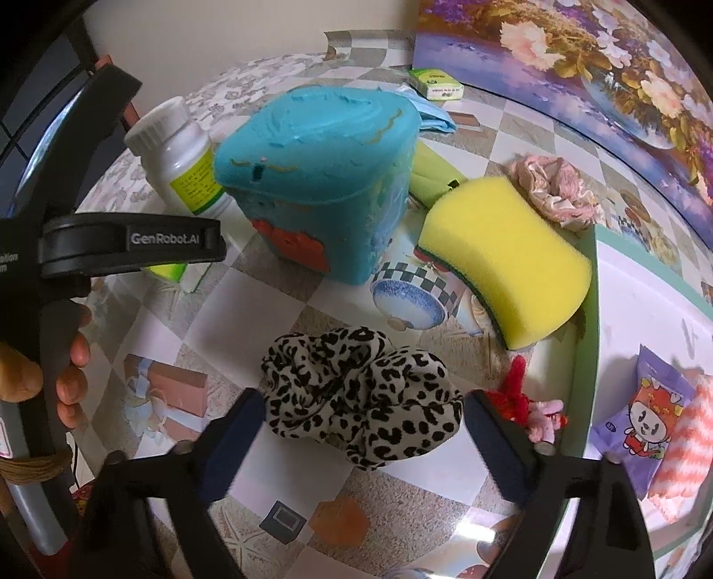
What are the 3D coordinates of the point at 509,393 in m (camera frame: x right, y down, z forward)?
(0.072, 0.039, 0.115)

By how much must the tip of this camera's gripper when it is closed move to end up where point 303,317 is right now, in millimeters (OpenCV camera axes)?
(-34, -34, 24)

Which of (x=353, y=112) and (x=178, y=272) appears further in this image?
(x=178, y=272)

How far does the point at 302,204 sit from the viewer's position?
87mm

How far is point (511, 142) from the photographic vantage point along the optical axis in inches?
7.83

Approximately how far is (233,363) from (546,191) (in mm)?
239

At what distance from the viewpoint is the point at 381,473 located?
12.0 centimetres

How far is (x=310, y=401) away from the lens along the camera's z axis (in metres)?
0.11

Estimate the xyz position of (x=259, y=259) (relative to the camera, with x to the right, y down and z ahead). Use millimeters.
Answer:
(-68, -36, 171)

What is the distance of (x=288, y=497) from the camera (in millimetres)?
118

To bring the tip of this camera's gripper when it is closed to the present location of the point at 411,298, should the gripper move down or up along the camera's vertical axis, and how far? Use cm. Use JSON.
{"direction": "up", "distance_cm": 4.5}

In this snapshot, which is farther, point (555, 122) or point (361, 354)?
point (555, 122)

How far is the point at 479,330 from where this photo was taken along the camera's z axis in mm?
142

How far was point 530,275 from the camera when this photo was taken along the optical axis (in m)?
0.12

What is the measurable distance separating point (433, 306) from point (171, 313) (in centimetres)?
17.7

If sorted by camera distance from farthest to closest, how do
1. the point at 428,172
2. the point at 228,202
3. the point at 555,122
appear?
the point at 555,122
the point at 228,202
the point at 428,172

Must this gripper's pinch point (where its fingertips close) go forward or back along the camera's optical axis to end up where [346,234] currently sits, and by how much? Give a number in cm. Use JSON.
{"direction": "back", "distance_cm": 2.4}

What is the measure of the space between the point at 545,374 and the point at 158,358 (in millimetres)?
249

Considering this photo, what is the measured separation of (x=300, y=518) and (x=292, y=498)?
0.01 meters

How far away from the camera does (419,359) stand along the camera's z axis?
4.09 inches

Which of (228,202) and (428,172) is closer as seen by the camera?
(428,172)

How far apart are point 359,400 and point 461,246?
0.09 metres

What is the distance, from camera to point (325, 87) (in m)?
0.10

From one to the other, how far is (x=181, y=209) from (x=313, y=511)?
22.2 cm

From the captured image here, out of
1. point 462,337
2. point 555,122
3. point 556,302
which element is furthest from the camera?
point 555,122

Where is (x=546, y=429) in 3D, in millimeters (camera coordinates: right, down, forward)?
(85, 53, 96)

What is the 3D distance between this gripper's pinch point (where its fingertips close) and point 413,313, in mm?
50
